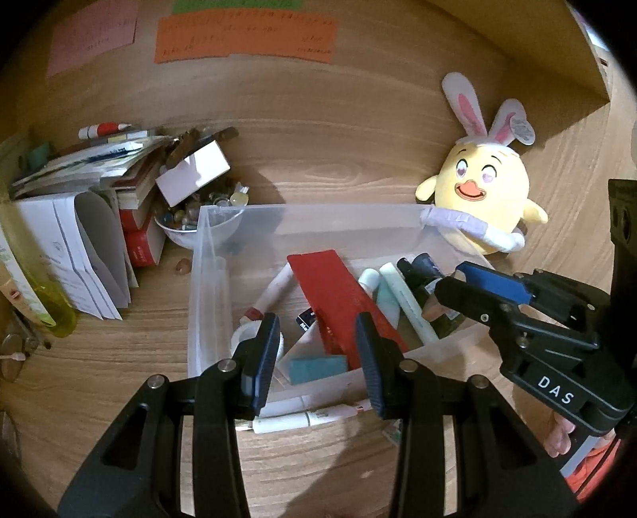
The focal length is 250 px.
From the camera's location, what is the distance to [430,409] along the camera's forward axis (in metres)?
0.055

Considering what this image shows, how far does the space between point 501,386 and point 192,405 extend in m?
0.273

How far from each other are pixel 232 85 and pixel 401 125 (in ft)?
0.773

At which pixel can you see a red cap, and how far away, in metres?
(251, 314), 0.190 metres

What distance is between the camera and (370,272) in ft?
0.790

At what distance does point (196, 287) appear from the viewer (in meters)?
0.131

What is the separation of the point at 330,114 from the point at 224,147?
138mm

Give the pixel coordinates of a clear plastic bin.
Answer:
[311,211]

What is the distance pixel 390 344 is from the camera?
0.090 metres

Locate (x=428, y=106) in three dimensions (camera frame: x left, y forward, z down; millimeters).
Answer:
(-165, 287, -226)

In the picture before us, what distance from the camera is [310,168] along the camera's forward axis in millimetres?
316

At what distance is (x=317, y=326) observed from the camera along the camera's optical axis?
178mm

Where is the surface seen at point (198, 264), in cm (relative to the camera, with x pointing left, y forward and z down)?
(7.7, 14.5, 0.4)

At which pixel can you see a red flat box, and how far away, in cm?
(331, 287), 21.0 cm

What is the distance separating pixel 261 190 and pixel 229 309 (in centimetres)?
17.6

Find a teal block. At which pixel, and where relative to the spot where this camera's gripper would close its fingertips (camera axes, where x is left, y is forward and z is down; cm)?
[319, 369], offset (-0.1, 1.7, 3.8)

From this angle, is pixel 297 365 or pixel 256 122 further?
pixel 256 122

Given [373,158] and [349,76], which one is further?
[373,158]

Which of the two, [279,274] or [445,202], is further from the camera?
[445,202]

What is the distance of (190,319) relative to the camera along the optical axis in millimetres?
115

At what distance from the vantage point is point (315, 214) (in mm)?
228
